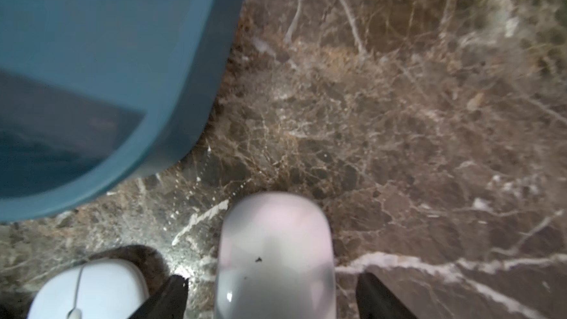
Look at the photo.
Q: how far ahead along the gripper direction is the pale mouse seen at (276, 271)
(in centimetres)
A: The pale mouse seen at (276, 271) is 0.5 centimetres ahead.
